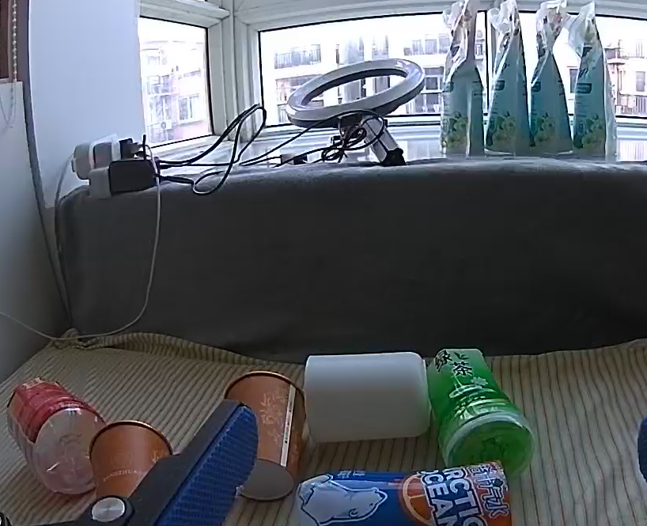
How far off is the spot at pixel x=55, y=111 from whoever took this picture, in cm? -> I'd say 68.2 centimetres.
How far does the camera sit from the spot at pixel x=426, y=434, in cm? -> Maybe 38.4 centimetres.
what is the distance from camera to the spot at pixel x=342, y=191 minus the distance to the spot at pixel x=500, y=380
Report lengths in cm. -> Something like 9.5 centimetres.
